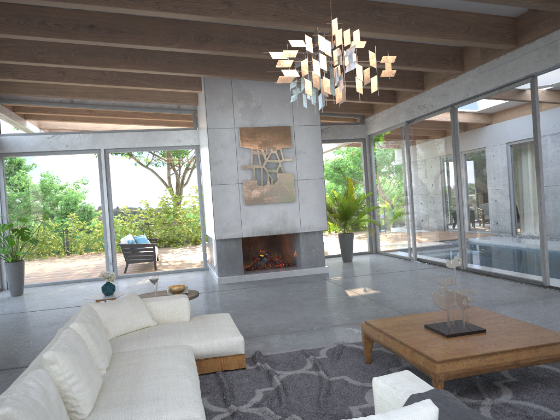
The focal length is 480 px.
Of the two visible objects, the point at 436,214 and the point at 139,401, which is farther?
the point at 436,214

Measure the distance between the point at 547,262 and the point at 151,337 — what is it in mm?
5114

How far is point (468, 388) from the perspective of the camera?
323 cm

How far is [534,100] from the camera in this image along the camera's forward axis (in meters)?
6.28

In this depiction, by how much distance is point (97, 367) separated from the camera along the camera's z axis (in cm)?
286

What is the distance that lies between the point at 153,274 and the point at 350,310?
5.65 metres

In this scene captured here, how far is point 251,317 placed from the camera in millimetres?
5734

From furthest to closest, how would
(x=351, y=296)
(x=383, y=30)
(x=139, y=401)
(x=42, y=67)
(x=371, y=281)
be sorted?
(x=42, y=67) → (x=371, y=281) → (x=351, y=296) → (x=383, y=30) → (x=139, y=401)

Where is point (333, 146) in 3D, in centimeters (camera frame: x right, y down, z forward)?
(122, -145, 1110)

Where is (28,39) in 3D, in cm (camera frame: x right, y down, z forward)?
(-319, -217, 615)

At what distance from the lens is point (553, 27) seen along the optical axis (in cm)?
571

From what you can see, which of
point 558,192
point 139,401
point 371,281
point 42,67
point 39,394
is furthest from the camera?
point 558,192

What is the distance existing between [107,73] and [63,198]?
291cm

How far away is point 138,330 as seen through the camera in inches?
165

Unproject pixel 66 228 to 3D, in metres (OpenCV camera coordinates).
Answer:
(-4.31, 0.38, 9.82)

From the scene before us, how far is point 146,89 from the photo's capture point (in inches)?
378

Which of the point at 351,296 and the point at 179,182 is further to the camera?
the point at 179,182

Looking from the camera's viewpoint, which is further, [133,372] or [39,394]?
[133,372]

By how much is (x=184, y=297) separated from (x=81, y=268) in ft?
20.3

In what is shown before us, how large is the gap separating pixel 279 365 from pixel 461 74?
5629 mm

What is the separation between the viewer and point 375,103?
31.7ft

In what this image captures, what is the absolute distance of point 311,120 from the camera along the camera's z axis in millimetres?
8741

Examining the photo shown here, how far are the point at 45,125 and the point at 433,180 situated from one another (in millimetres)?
7639
